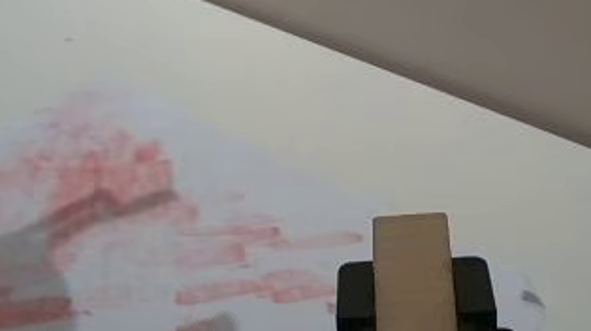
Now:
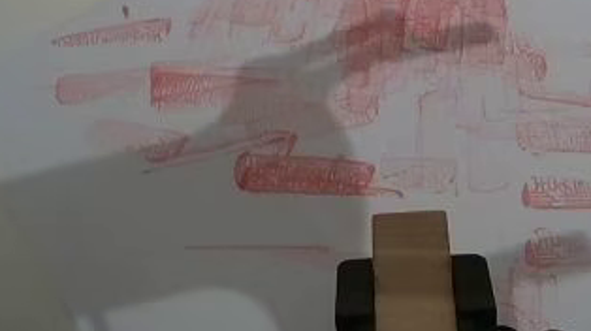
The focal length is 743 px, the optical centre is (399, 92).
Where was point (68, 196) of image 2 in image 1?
out of view
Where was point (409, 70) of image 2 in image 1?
[99, 231]
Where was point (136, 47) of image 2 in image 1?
out of view
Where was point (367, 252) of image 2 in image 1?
out of view
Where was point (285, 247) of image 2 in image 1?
out of view
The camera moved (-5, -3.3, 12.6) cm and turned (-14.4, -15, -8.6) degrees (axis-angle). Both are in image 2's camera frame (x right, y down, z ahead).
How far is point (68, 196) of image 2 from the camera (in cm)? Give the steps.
In image 1: out of view, so can't triangulate
Depth by eye ≈ 21.8 cm
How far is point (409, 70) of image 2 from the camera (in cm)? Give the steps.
In image 1: (99, 231)
Lens distortion: small
Without the rotation = (99, 231) rotated by (14.4, 15, 8.6) degrees = (307, 10)
Parallax in x = 307 − 409 = -102 px
Pixels from centre = 307 − 399 = -92 px
Depth = (focal length × move right − pixels from centre × move ahead) ÷ parallax = (743 × (-5) − (-92) × 12.6) ÷ (-102) = (-3715 − (-1159.2)) ÷ (-102) = -2555.8 ÷ (-102) = 25.1 cm
